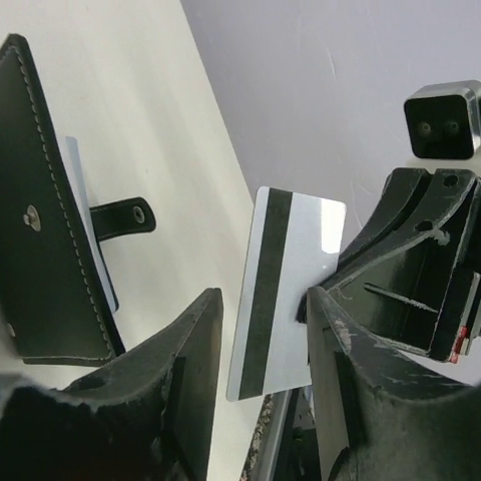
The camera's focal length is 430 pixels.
> Given the pale grey credit card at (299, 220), is the card holder at (42, 260) left or right of it in the image?
Left.
> fingertips short of the pale grey credit card after moving the gripper 0.02 m forward?
Yes.
